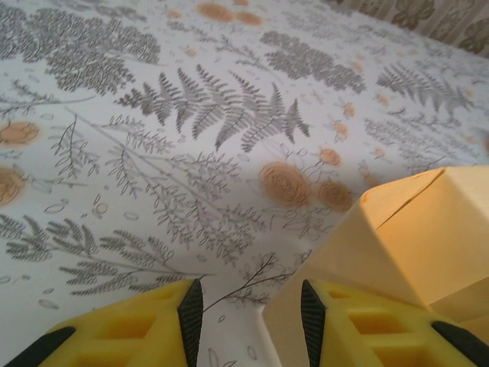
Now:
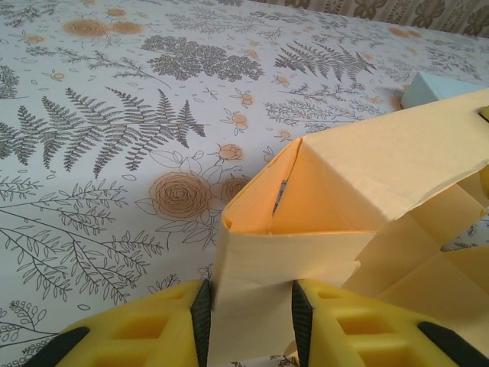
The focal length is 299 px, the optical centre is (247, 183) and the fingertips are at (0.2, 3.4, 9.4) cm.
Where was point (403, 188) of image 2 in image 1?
out of view
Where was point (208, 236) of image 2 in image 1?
[304, 227]
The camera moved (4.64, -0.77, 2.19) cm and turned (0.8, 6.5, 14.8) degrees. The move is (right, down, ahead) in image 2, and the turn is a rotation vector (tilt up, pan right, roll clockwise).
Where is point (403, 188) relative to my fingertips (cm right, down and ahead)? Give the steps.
Same point in image 1: out of view, so can't triangulate
Depth ≈ 8.9 cm
Right of the camera = (x − centre x) × depth ÷ focal length = (403 − 247) × 8.9 ÷ 299 = 4.6 cm
Down from the camera = (y − centre y) × depth ÷ focal length = (188 − 183) × 8.9 ÷ 299 = 0.1 cm
From the fingertips = (right, down, depth) − fingertips = (4.6, 0.1, 8.9) − (0.2, 3.4, 9.4) = (4.4, -3.3, -0.5) cm
Between the fingers? no
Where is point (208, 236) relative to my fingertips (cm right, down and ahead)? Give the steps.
Same point in image 1: (304, 227)
Lens distortion: small
Corrected for the turn = (304, 227) rotated by (-0.8, -6.5, -14.8) degrees = (280, 219)
Disparity in x = 280 − 208 = 72 px
Pixels from centre = 280 − 247 = 33 px
Depth = (focal length × move right − pixels from centre × move ahead) ÷ disparity = (299 × 4.64 − 33 × 2.19) ÷ 72 = (1387.36 − 72.27) ÷ 72 = 1315.09 ÷ 72 = 18.3 cm
Right of the camera = (x − centre x) × depth ÷ focal length = (208 − 247) × 18.3 ÷ 299 = -2.4 cm
Down from the camera = (y − centre y) × depth ÷ focal length = (236 − 183) × 18.3 ÷ 299 = 3.2 cm
From the fingertips = (right, down, depth) − fingertips = (-2.4, 3.2, 18.3) − (0.2, 3.4, 9.4) = (-2.6, -0.2, 8.9) cm
Between the fingers? no
